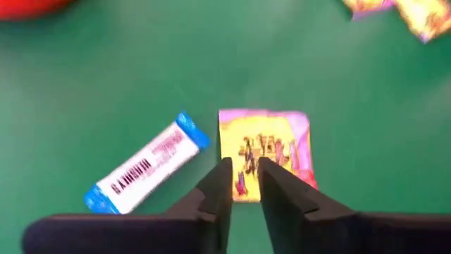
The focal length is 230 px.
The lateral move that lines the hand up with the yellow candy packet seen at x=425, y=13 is 0.239m to the right.
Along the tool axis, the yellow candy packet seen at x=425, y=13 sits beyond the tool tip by 0.222m.
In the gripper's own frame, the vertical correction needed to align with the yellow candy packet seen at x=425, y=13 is 0.094m up.
